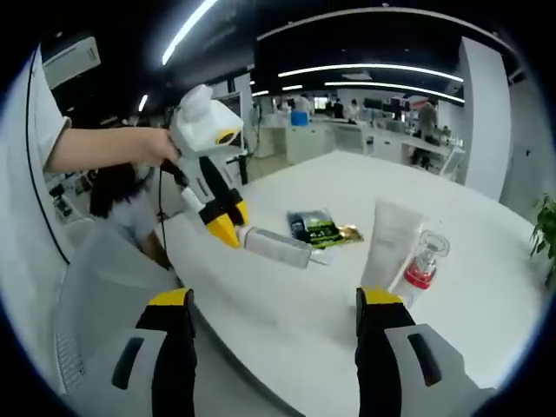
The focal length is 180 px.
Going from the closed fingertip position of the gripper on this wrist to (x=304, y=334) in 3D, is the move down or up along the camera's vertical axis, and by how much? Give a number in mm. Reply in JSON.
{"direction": "down", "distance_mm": 129}

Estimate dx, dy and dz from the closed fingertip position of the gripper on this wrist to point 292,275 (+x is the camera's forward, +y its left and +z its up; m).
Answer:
(0.204, -0.021, -0.069)

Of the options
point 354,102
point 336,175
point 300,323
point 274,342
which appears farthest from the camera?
point 354,102

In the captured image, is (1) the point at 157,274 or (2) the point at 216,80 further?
(2) the point at 216,80

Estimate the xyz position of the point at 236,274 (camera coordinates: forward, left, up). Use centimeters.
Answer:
(34.2, 7.6, -12.8)

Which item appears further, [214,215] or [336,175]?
[336,175]

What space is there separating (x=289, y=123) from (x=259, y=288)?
318.3 centimetres

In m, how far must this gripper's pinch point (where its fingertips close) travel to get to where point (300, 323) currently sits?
0.169

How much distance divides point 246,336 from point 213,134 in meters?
0.281

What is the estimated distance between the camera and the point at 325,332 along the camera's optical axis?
224 mm

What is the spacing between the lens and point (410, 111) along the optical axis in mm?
3129

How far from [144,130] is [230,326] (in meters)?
0.323

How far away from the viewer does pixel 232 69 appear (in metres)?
0.469

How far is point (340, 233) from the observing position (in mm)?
425

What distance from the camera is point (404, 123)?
9.529 feet

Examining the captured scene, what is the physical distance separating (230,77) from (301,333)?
2.429ft

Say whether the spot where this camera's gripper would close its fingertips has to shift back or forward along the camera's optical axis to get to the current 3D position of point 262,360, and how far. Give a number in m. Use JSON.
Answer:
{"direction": "forward", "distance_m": 0.066}

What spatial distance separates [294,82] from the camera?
14.071 feet

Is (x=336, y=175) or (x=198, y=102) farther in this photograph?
(x=336, y=175)

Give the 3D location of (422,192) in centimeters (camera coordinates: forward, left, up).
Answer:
(58.6, -61.6, 7.3)

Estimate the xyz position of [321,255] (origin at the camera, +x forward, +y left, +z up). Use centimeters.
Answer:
(36.8, -9.6, -9.6)

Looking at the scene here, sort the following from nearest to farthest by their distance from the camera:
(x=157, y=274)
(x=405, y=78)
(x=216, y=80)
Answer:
1. (x=157, y=274)
2. (x=216, y=80)
3. (x=405, y=78)

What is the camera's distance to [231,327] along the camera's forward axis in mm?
243

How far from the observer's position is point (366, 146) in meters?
1.765

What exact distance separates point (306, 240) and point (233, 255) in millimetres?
168

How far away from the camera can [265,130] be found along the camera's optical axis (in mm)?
3472

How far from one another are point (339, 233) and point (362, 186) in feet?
1.093
